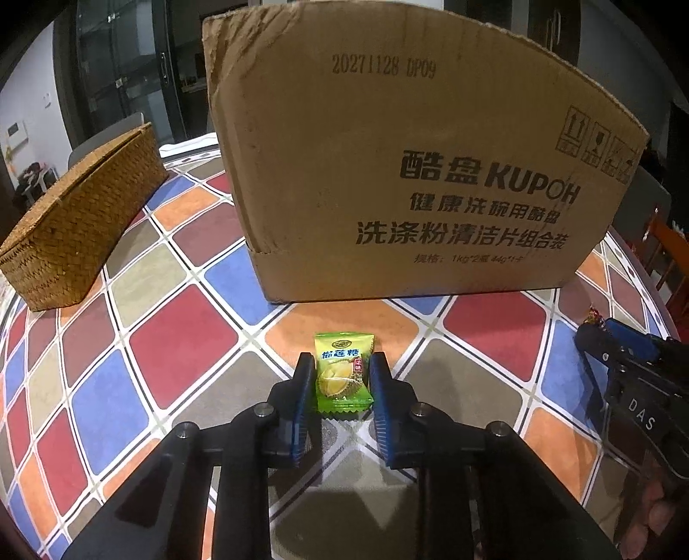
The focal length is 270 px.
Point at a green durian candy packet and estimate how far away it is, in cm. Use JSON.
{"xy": [343, 373], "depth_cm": 10.7}
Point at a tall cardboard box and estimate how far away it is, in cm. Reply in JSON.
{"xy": [409, 164], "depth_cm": 8.7}
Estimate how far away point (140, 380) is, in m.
0.121
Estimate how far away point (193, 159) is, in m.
0.339
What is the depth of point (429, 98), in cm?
6.5
